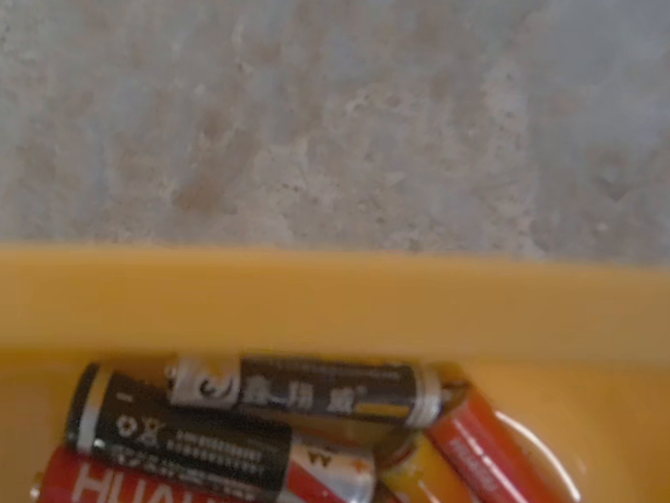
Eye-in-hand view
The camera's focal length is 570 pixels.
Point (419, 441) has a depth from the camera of 91mm.
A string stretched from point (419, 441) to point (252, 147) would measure 50mm.
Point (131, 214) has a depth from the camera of 88mm.
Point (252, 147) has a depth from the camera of 92mm.
